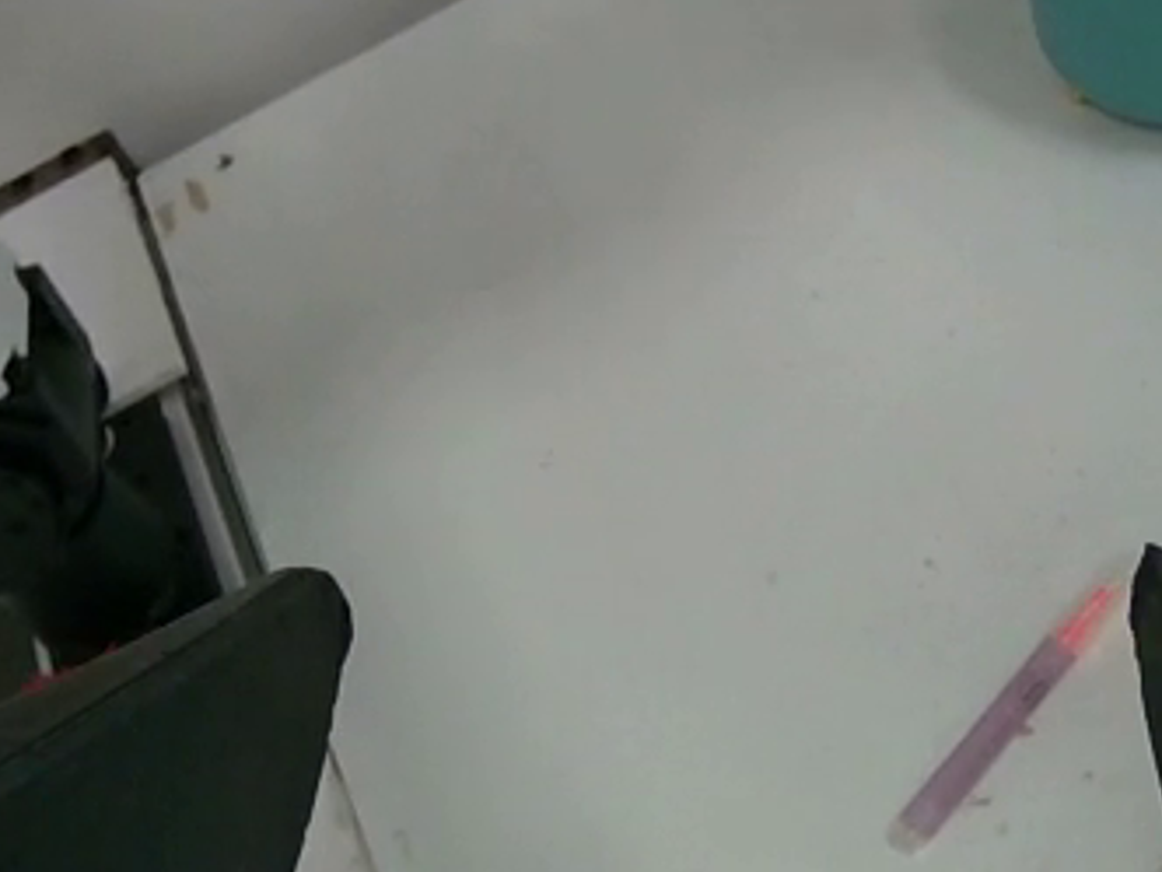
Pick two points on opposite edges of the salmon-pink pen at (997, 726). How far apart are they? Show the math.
Real span ≈ 11.3 cm
Edges: (898, 849), (1114, 583)
Span in pixels = √((1114 - 898)² + (849 - 583)²) = 343 px
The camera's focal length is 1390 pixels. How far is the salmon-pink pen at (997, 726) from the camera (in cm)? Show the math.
Distance = focal length · real span / span in pixels = 1390 · 11.3 / 343 = 45.8 cm
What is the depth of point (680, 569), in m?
0.508
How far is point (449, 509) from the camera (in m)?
0.551
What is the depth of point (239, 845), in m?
0.121
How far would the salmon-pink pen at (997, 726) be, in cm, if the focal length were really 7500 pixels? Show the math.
Distance = focal length · real span / span in pixels = 7500 · 11.3 / 343 = 247.1 cm
